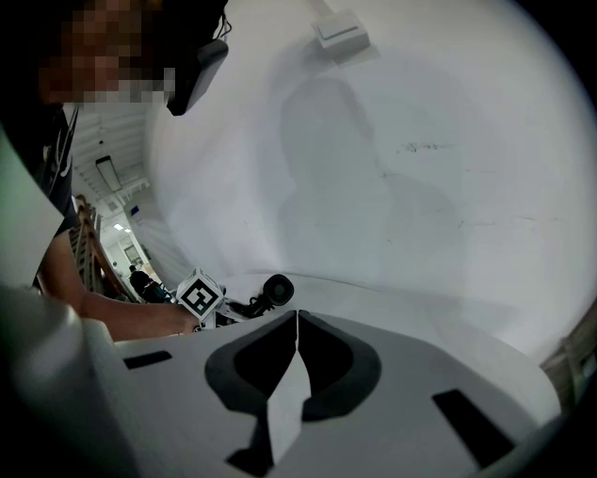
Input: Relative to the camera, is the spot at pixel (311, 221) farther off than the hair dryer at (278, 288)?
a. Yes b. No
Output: a. Yes
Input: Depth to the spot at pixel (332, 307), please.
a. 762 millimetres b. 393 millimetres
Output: b. 393 millimetres
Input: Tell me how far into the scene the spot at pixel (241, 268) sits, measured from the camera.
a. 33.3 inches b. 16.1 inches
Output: a. 33.3 inches
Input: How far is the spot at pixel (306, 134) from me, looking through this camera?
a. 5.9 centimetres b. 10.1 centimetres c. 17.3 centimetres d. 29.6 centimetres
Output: d. 29.6 centimetres
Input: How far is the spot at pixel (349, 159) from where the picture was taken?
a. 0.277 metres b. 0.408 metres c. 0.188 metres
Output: a. 0.277 metres
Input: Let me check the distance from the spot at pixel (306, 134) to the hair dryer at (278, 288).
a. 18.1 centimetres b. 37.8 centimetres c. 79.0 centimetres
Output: b. 37.8 centimetres
